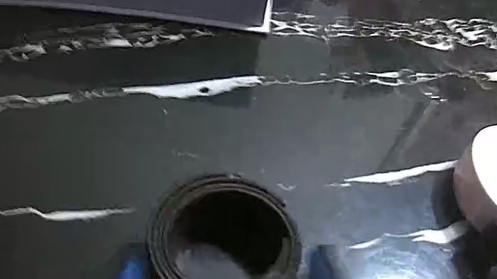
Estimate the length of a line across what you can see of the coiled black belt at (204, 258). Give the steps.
Actual size: about 4.0 cm
Opposite edges: (153, 270), (298, 238)
Size in pixels = sqrt((298 - 153)^2 + (270 - 238)^2) = 148 px
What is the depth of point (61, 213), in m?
0.14
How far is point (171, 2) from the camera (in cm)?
20.1
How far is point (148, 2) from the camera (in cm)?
20.3
